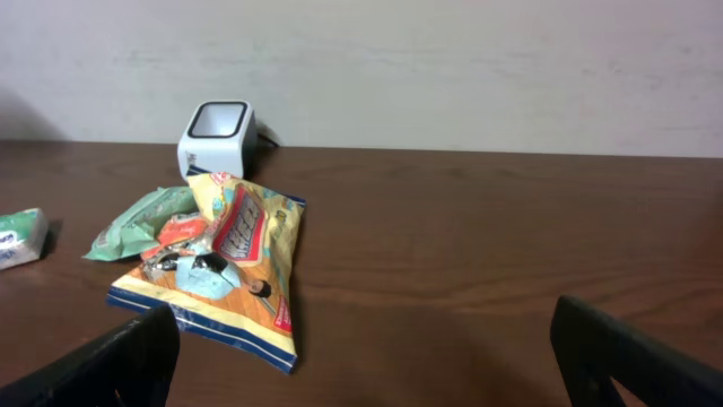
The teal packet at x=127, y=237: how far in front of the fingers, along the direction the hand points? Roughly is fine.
around 9 in
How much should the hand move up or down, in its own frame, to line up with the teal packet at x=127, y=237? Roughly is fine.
down 4 in
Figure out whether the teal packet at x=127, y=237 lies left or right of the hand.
left
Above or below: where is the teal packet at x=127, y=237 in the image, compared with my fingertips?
above
